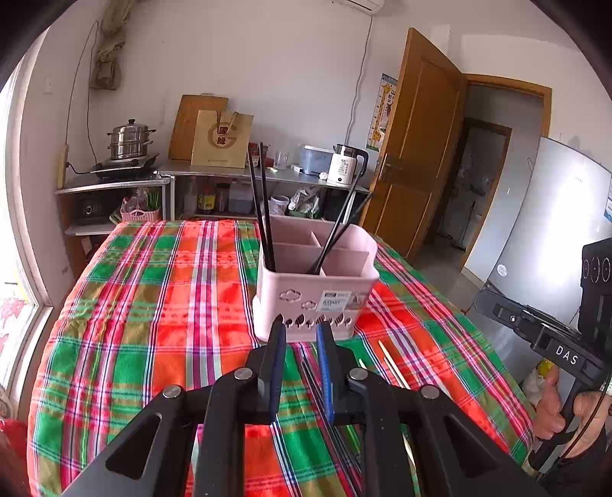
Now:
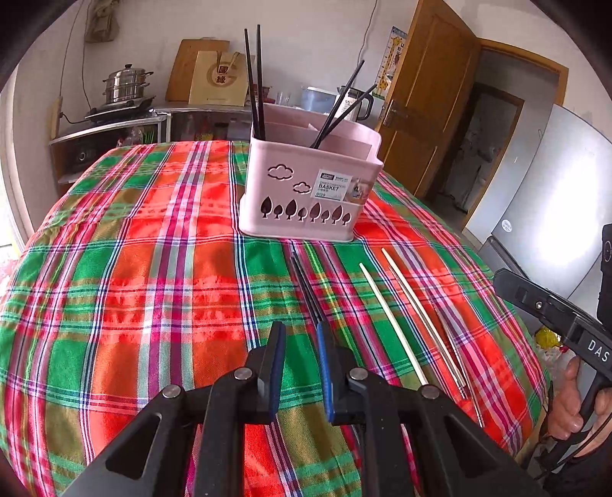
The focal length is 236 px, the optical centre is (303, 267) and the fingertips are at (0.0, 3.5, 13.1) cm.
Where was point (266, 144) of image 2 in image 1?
[277, 275]
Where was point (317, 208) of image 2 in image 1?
[322, 318]
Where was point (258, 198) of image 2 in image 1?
[272, 315]
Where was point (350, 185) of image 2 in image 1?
[350, 298]
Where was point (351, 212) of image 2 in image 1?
[352, 316]
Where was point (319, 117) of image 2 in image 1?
[322, 225]
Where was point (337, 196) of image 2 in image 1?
[339, 307]
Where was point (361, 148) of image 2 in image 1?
[359, 257]
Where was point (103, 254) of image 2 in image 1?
[138, 359]
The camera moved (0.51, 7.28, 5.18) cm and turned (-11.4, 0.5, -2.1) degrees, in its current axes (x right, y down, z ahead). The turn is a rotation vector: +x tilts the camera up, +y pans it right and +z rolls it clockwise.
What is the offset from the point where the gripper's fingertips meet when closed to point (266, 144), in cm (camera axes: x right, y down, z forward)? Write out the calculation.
In image 1: (277, 275)
Lens distortion: too large to triangulate
Estimated depth ≈ 19.5 cm
Right of the camera ≈ -3.4 cm
Down from the camera ≈ -11.4 cm
From the fingertips = (right, down, depth) − fingertips = (-3.4, -11.4, 19.5) − (0.0, 3.5, 13.1) = (-3.4, -14.9, 6.4) cm
Between the fingers? no
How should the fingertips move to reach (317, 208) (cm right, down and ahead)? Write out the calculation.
In image 1: (322, 318)
Lens distortion: small
Corrected for the turn = (322, 318) rotated by (11.4, -0.5, 2.1) degrees = (319, 271)
Disparity in y = 271 − 208 = 63 px
Pixels from centre = 271 − 267 = 4 px
Depth = (focal length × move down − pixels from centre × move ahead) ÷ disparity = (236 × 7.28 − 4 × 5.18) ÷ 63 = (1718.08 − 20.72) ÷ 63 = 1697.36 ÷ 63 = 26.9 cm
Right of the camera ≈ 1.7 cm
Down from the camera ≈ -6.9 cm
From the fingertips = (right, down, depth) − fingertips = (1.7, -6.9, 26.9) − (0.0, 3.5, 13.1) = (1.7, -10.4, 13.8) cm
Between the fingers? no
